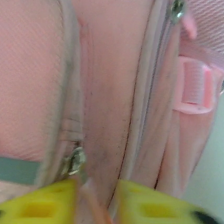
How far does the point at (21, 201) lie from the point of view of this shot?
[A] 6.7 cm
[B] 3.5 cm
A
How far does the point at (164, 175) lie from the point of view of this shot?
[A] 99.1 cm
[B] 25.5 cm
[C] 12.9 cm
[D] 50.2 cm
C
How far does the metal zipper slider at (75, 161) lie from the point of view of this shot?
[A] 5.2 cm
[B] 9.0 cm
B
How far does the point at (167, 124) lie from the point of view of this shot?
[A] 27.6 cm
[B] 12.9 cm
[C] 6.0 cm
B
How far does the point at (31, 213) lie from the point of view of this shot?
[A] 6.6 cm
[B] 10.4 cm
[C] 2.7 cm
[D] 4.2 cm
A
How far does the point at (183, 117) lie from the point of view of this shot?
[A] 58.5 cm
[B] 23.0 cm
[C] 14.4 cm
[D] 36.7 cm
C
